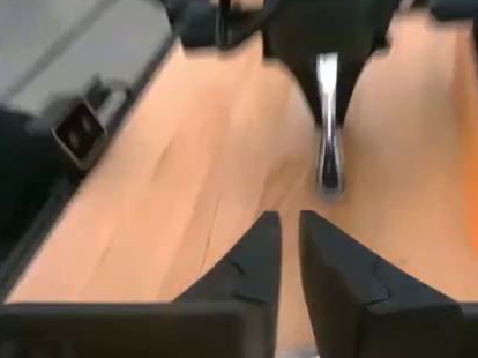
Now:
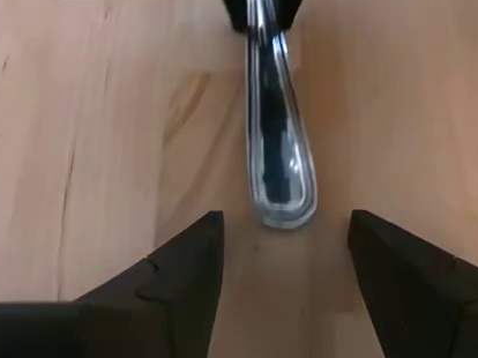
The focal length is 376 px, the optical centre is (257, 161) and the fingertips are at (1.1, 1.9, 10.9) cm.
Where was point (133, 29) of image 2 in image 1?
[258, 137]
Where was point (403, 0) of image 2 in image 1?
[401, 131]
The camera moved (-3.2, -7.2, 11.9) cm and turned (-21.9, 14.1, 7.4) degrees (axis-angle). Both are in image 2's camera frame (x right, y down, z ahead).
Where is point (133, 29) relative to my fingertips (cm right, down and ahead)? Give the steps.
In image 1: (258, 137)
Lens distortion: small
Without the rotation = (258, 137) rotated by (21.9, -14.1, -7.4) degrees = (144, -16)
Parallax in y = -16 - 29 = -45 px
Pixels from centre = -16 - 161 = -177 px
Depth = (focal length * move down - pixels from centre * move ahead) / parallax = (376 * (-7.2) - (-177) * 11.9) / (-45) = (-2707.2 - (-2106.3)) / (-45) = -600.9 / (-45) = 13.4 cm
Right of the camera = (x - centre x) * depth / focal length = (133 - 257) * 13.4 / 376 = -4.4 cm
Down from the camera = (y - centre y) * depth / focal length = (29 - 161) * 13.4 / 376 = -4.7 cm
From the fingertips = (right, down, depth) - fingertips = (-4.4, -4.7, 13.4) - (1.1, 1.9, 10.9) = (-5.5, -6.6, 2.5) cm
Between the fingers? no
